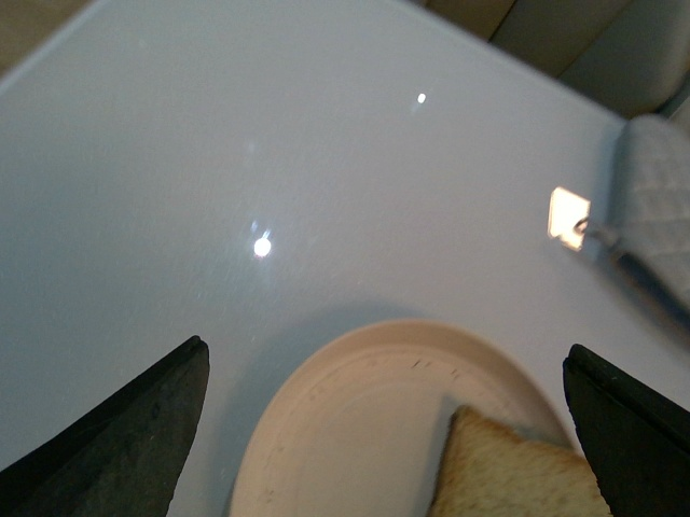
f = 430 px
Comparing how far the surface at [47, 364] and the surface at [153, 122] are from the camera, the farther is the surface at [153, 122].
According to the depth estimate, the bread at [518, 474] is 25 centimetres from the camera.
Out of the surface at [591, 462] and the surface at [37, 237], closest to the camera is the surface at [591, 462].
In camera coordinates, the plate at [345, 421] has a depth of 26 centimetres.
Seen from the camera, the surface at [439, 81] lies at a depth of 45 centimetres.
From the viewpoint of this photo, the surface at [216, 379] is 26 centimetres away.
